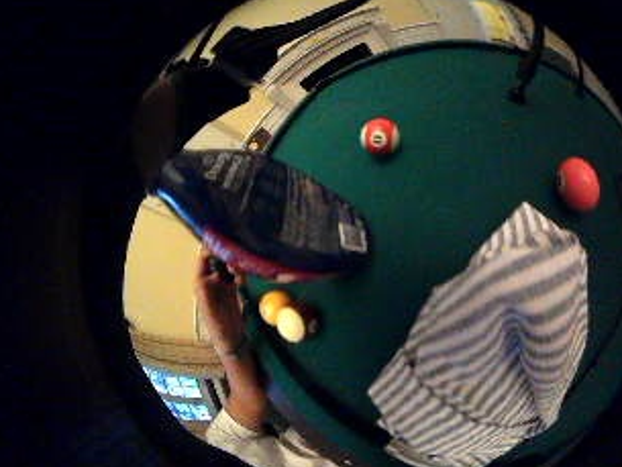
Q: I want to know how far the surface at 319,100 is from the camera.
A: 696 millimeters
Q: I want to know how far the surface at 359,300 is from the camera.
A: 183 millimeters
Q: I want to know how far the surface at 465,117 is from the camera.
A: 128 millimeters
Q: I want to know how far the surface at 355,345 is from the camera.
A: 166 millimeters
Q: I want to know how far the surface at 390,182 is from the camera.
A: 202 millimeters
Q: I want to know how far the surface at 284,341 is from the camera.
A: 260 millimeters
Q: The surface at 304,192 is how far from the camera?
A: 157 millimeters
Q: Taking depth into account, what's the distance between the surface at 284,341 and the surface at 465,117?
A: 477 millimeters
